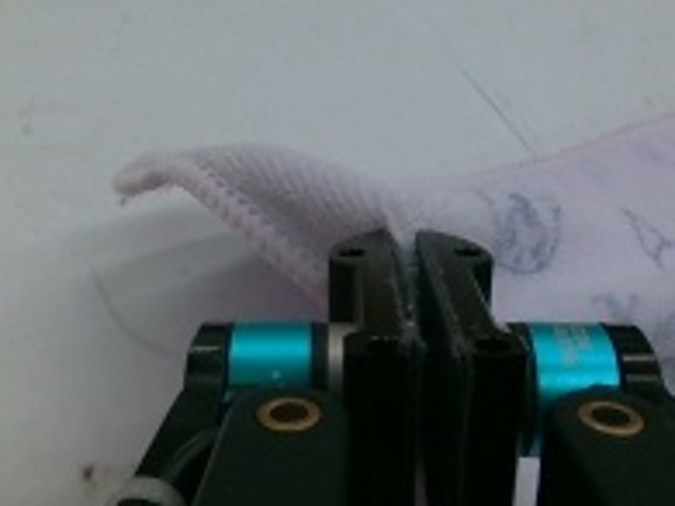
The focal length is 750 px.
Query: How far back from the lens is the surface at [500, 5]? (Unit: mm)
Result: I'd estimate 304 mm.
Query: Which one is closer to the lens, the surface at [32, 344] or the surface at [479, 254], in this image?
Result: Closer: the surface at [479, 254]
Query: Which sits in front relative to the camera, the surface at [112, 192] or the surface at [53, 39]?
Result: It looks like the surface at [112, 192] is nearer.
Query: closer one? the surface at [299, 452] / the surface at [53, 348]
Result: The nearer one is the surface at [299, 452].
